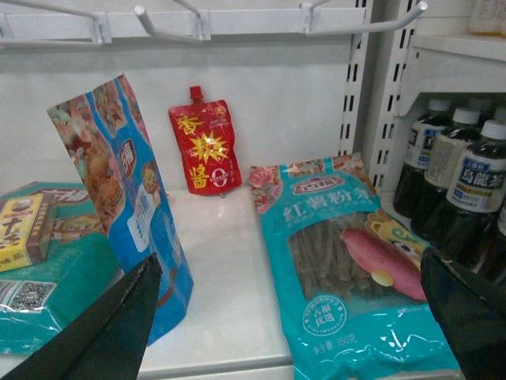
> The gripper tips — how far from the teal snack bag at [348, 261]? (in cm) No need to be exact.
26 cm.
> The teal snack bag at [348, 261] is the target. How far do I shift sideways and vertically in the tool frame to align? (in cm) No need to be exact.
Right by 9 cm and down by 16 cm.
